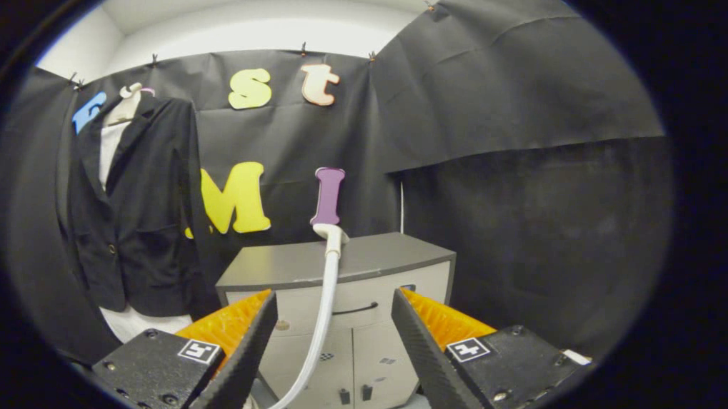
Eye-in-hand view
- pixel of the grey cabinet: 388,257
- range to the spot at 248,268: 46.2 cm.
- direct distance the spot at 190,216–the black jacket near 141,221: 12.8 cm.
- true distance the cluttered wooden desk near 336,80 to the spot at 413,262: No cluttered wooden desk in this image.
